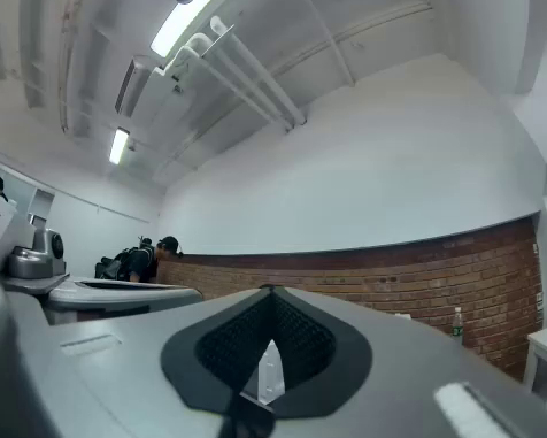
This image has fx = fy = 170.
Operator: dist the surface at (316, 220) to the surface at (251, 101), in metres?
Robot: 1.314 metres.
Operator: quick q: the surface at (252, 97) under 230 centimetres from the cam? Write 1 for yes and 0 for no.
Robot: 1
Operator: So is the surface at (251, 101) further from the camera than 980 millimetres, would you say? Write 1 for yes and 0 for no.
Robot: 1
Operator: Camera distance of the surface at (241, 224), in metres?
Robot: 1.892 metres.
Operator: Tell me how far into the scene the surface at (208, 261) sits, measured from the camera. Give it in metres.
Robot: 2.326 metres.
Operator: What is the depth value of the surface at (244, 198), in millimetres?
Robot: 1995 millimetres.
